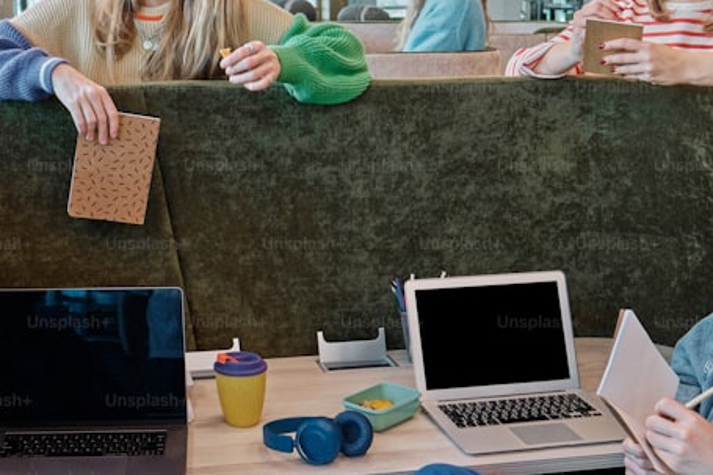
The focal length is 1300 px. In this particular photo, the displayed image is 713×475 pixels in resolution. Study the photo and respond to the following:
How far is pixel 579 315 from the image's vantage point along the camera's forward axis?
8.80 feet

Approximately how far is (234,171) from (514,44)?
3542 mm

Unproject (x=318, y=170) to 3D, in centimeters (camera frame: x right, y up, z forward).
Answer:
(-7, 13, 254)

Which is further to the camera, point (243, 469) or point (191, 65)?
point (191, 65)

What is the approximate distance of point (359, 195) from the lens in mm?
2562

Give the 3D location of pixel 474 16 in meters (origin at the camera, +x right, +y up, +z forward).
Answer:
(0.41, 0.78, 4.58)

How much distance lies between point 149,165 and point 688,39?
1.11m

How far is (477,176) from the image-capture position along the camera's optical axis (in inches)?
102

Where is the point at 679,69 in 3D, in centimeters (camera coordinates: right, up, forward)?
(61, 32, 245)

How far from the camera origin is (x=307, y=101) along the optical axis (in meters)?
2.49

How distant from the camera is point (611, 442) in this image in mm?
2096

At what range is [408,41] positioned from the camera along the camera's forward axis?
4818 millimetres

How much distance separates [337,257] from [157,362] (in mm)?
532

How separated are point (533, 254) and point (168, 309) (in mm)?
847

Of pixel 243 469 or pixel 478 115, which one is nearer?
pixel 243 469

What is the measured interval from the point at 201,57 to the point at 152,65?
0.35 feet

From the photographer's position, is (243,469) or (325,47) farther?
(325,47)

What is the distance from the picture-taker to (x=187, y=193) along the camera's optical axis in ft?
8.22

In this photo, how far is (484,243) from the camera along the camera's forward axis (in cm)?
262

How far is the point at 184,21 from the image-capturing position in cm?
272

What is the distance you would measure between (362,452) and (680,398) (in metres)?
0.52
